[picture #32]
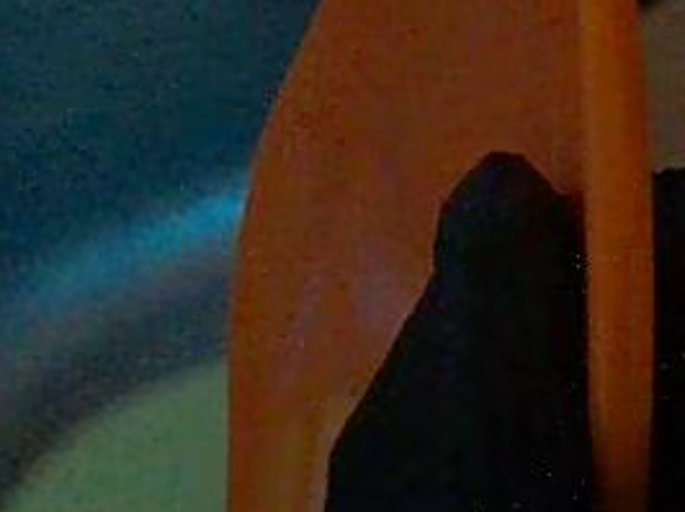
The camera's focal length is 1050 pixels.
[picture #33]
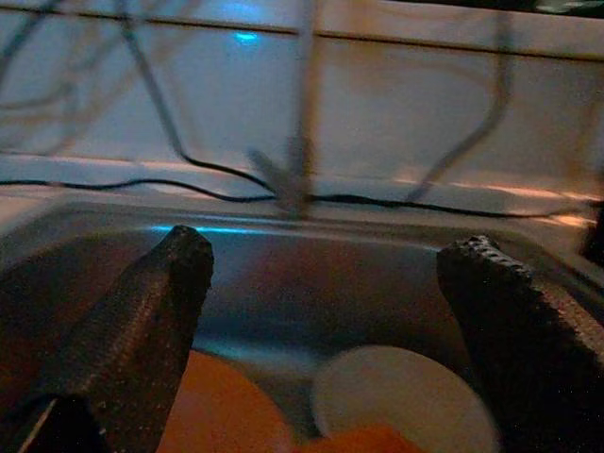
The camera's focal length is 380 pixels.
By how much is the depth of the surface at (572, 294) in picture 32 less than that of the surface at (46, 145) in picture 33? 38.5 cm
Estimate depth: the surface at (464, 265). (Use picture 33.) approx. 8.9 cm
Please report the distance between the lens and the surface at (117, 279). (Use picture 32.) approx. 35.7 cm
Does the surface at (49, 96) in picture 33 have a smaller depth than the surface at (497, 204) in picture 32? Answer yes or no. no
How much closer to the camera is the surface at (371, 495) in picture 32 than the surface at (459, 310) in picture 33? 2.6 cm
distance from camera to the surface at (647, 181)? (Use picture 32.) approx. 7.3 cm
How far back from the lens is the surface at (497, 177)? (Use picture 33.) approx. 48.0 cm
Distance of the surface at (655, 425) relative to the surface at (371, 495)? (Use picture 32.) approx. 1.9 cm
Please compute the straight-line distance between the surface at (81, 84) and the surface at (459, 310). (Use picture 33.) approx. 46.9 cm
